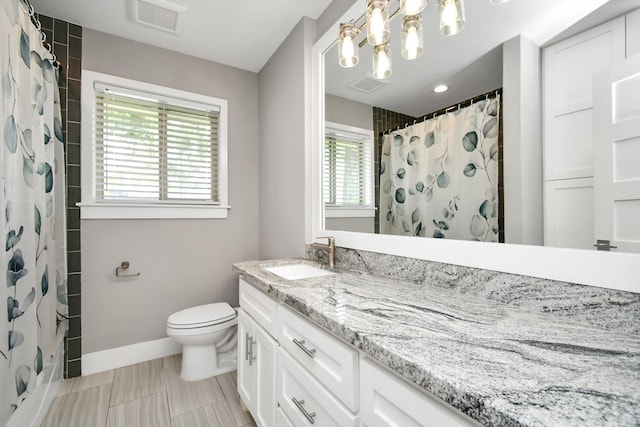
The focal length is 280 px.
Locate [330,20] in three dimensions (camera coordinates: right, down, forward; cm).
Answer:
(7, -125, 180)

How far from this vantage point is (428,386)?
505 mm

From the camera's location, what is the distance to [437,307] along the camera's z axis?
867mm

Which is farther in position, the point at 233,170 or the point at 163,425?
the point at 233,170

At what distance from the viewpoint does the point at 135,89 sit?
2.17 m

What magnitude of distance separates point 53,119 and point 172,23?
1.01m

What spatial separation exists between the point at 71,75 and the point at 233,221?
1537mm

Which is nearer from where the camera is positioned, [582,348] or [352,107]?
[582,348]

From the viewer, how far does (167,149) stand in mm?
2291

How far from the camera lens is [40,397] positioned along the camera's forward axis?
4.88 ft

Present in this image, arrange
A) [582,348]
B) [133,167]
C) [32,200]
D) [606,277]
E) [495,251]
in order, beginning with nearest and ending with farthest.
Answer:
[582,348]
[606,277]
[495,251]
[32,200]
[133,167]

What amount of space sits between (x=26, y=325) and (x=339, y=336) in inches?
56.0

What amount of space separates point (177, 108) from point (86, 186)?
909 millimetres

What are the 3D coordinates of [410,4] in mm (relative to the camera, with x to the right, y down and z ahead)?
(369, -851, 1132)

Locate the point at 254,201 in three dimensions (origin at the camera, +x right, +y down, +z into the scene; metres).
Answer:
(-0.62, -0.11, 2.64)

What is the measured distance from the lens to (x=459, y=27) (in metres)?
1.07

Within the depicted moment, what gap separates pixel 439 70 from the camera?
1.18 m

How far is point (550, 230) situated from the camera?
846mm

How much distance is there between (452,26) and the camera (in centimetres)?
107

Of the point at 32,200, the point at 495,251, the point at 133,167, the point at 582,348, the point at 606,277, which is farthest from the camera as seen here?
the point at 133,167

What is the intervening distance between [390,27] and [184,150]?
72.3 inches

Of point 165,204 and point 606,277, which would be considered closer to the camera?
point 606,277

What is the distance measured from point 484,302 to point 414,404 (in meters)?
0.51
